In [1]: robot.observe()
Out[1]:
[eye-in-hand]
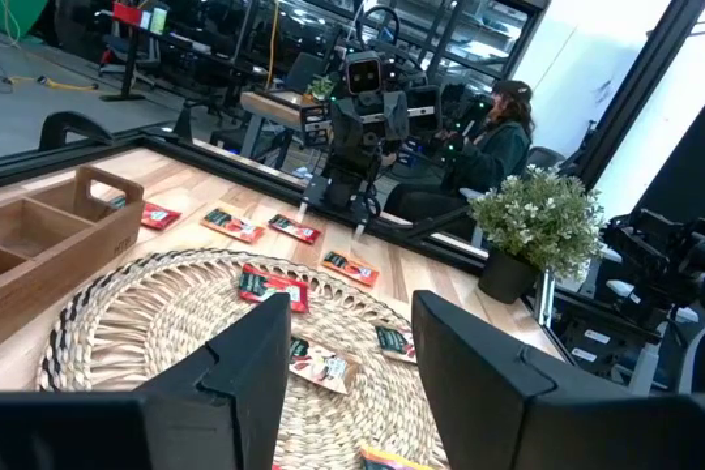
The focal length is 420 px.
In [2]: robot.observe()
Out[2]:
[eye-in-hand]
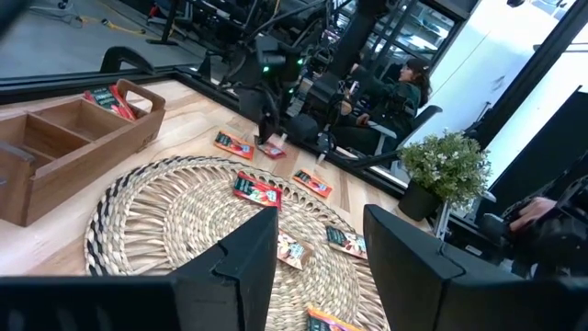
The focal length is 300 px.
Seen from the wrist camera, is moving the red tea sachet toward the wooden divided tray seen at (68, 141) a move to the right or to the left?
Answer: left
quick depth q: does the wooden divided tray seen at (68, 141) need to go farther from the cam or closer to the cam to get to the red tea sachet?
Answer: farther
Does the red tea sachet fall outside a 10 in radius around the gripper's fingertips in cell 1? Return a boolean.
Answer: true
